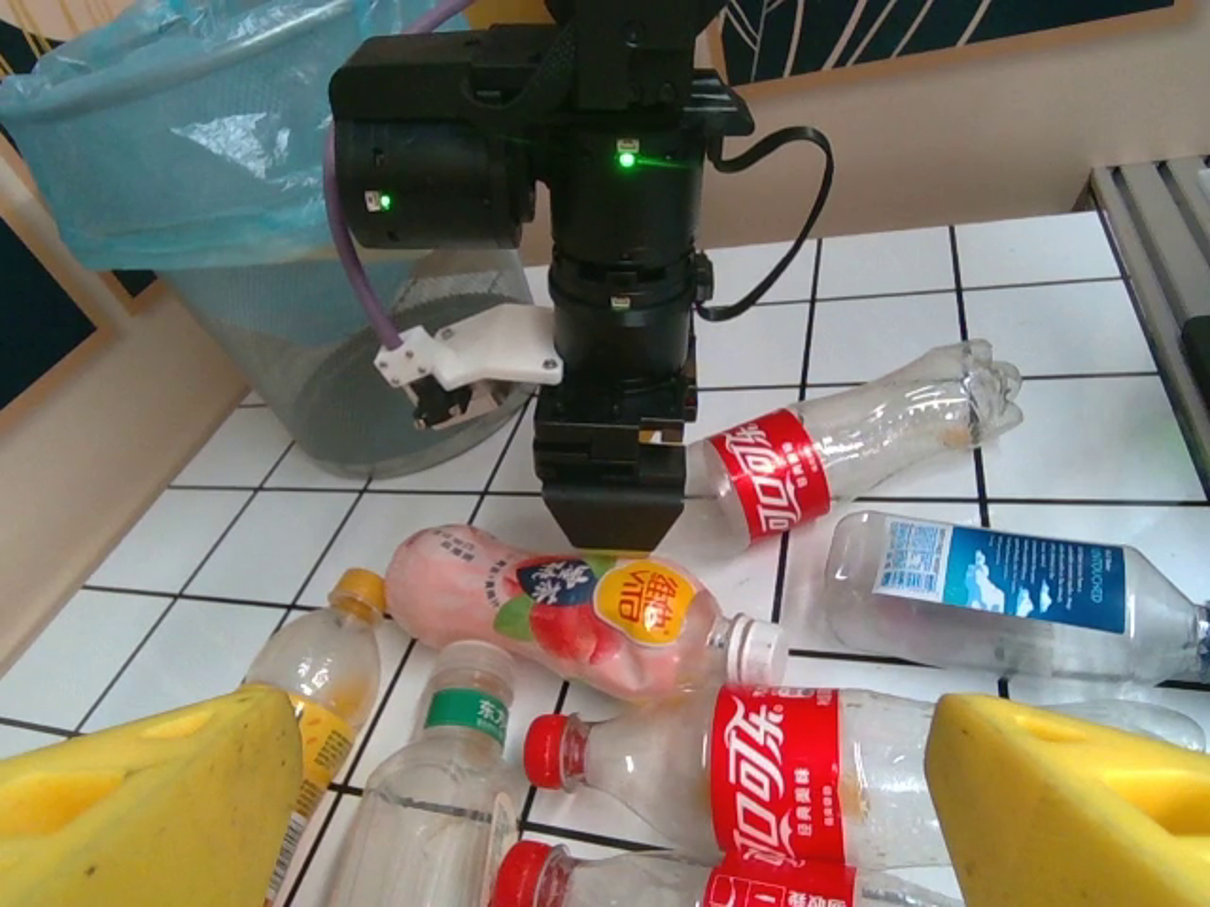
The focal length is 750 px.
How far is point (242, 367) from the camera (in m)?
0.495
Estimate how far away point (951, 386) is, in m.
0.384
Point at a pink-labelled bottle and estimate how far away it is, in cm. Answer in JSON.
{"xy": [632, 628], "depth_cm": 32.0}
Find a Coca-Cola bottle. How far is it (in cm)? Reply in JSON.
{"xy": [787, 773], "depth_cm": 26.2}
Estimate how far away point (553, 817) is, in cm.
33.3
